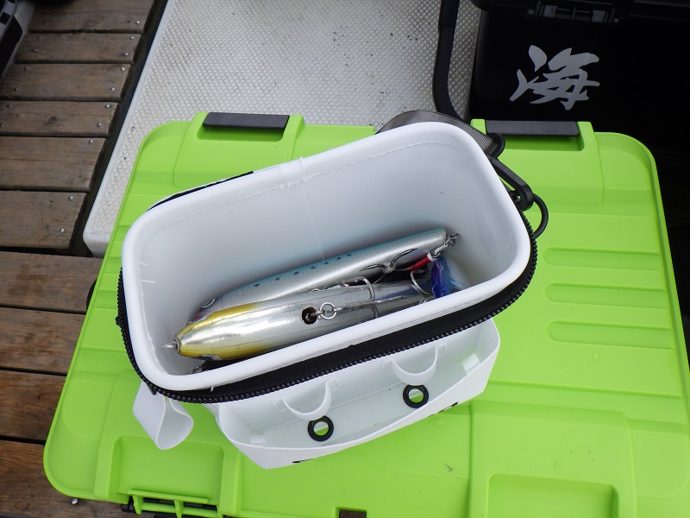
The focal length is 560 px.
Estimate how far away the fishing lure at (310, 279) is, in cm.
41.0
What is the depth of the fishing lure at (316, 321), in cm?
37.5
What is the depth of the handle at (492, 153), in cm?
38.6
